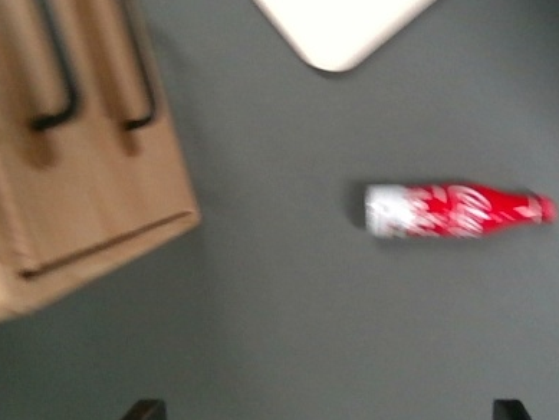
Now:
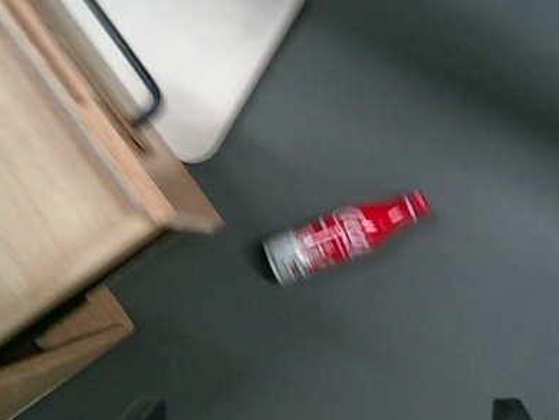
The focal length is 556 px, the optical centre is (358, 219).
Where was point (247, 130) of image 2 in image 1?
[394, 58]
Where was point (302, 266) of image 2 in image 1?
[400, 227]
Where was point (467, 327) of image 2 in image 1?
[533, 345]
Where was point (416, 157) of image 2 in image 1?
[557, 157]
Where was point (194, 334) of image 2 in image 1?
[260, 250]
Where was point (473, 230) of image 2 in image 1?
out of view
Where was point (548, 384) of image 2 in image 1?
out of view
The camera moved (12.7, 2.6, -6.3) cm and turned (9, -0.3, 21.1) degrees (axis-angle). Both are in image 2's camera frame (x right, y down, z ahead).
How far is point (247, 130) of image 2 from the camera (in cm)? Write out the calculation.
Same point in image 1: (394, 58)
Lens distortion: small
Without the rotation = (394, 58) rotated by (-9, 0.3, -21.1) degrees = (353, 145)
Disparity in x = 353 - 247 = 106 px
Pixels from centre = 353 - 358 = -5 px
Depth = (focal length × move right - pixels from centre × move ahead) / disparity = (556 × 12.7 - (-5) × (-6.3)) / 106 = (7061.2 - 31.5) / 106 = 7029.7 / 106 = 66.3 cm
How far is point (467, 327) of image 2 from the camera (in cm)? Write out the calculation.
Same point in image 1: (533, 345)
Lens distortion: small
Without the rotation = (533, 345) rotated by (-9, 0.3, -21.1) degrees = (594, 362)
Disparity in x = 594 - 467 = 127 px
Pixels from centre = 594 - 358 = 236 px
Depth = (focal length × move right - pixels from centre × move ahead) / disparity = (556 × 12.7 - 236 × (-6.3)) / 127 = (7061.2 - (-1486.8)) / 127 = 8548 / 127 = 67.3 cm
